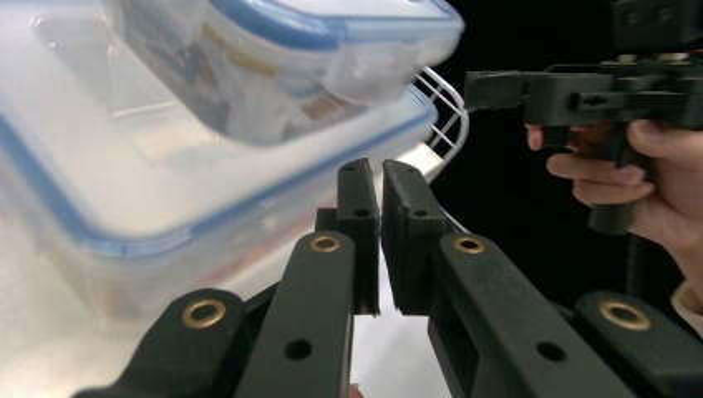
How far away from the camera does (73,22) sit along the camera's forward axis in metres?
0.132

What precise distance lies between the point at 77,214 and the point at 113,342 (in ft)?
0.856

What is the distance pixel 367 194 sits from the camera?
0.094 metres

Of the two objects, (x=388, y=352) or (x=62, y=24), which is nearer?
(x=62, y=24)

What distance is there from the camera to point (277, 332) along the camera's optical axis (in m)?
0.055

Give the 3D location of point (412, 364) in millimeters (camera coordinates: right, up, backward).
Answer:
(69, -188, -410)

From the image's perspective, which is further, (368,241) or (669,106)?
(669,106)

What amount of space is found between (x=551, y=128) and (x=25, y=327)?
41.6cm

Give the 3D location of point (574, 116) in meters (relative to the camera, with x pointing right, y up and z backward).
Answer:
(0.113, 0.042, -0.181)

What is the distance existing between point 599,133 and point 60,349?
42.4 centimetres

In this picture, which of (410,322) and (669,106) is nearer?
(669,106)

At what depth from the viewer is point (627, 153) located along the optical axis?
21.9 cm

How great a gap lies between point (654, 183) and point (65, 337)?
0.444 m

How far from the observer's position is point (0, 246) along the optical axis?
0.297 metres

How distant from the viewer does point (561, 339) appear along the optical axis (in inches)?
2.07

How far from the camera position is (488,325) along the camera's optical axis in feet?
0.185

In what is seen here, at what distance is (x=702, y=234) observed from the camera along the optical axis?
23.8cm

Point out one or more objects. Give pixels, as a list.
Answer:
- large box (164, 173)
- small box (281, 48)
